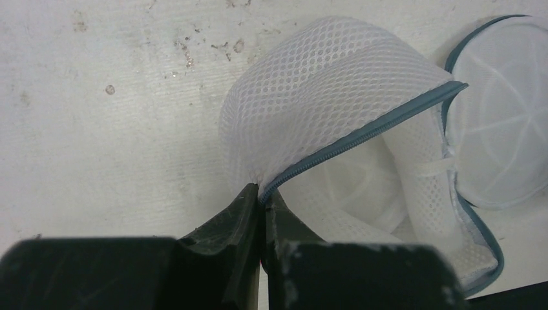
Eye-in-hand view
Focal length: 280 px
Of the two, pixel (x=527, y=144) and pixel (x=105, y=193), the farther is pixel (x=527, y=144).
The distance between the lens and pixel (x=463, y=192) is 25.1 centimetres.
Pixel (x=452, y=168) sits 20.0 centimetres from the camera.
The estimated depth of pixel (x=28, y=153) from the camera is 20.3 centimetres.
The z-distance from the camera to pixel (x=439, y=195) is 19.8 centimetres.
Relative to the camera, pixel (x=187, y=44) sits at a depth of 20.6 centimetres.
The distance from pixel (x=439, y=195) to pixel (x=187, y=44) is 21.3 centimetres.
